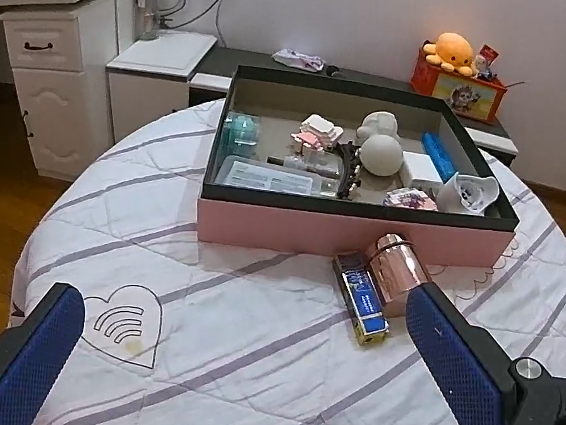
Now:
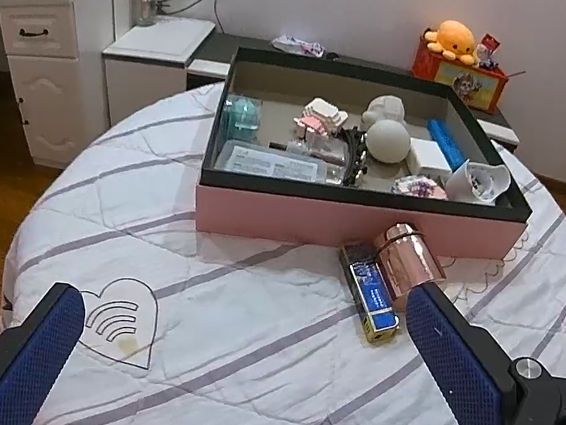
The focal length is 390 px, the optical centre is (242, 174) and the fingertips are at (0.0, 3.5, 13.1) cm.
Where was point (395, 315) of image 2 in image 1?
[384, 320]
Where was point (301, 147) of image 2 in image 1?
[297, 162]
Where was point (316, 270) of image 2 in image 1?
[311, 278]
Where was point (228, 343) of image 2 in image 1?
[228, 344]
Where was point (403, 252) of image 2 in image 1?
[393, 260]
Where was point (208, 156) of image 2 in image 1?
[209, 171]
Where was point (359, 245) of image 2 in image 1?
[351, 255]
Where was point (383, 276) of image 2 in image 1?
[373, 283]
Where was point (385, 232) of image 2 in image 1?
[376, 242]
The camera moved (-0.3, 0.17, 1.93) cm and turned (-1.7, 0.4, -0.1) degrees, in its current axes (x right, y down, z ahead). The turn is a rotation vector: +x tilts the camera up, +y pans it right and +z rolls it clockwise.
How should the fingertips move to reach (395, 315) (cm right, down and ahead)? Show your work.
Same point in image 1: (384, 320)
Lens distortion: noticeable, but triangulation still works here
Corrected for the turn = (384, 320) rotated by (1.7, -0.4, 0.1) degrees = (379, 307)
Parallax in x = 379 - 395 = -16 px
Pixels from centre = 379 - 242 = 137 px
Depth = (focal length · move right - pixels from centre · move ahead) / parallax = (390 · (-0.3) - 137 · 1.93) / (-16) = (-117 - 264.41) / (-16) = -381.41 / (-16) = 23.8 cm
Right of the camera ≈ 10.4 cm
Down from the camera ≈ 9.6 cm
Offset = (right, down, depth) - fingertips = (10.4, 9.6, 23.8) - (0.0, 3.5, 13.1) = (10.4, 6.1, 10.7) cm
Between the fingers? no
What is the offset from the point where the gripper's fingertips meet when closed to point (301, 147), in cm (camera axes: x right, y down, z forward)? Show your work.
Same point in image 1: (297, 162)
Lens distortion: small
Corrected for the turn = (297, 162) rotated by (1.7, -0.4, 0.1) degrees = (294, 151)
Parallax in x = 294 - 301 = -7 px, too small to triangulate
Estimated depth ≈ 35.0 cm
Right of the camera = (x - centre x) · depth / focal length = (301 - 242) · 35.0 / 390 = 5.3 cm
Down from the camera = (y - centre y) · depth / focal length = (147 - 174) · 35.0 / 390 = -2.4 cm
Offset = (right, down, depth) - fingertips = (5.3, -2.4, 35.0) - (0.0, 3.5, 13.1) = (5.3, -5.9, 21.9) cm
Between the fingers? no
